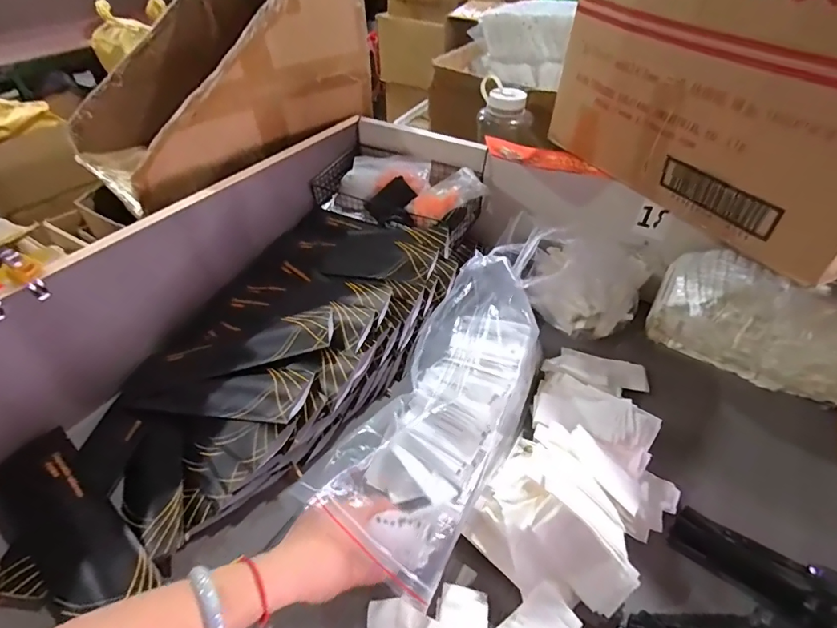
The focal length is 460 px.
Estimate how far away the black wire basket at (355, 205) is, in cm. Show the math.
Edge pixels: (327, 166), (477, 219)
Actual size ≈ 28.5 cm
Size in pixels = sqrt((477 - 327)^2 + (219 - 166)^2) = 159 px
Distance = focal length * actual size / size in pixels = 460 * 28.5 / 159 = 82.5 cm
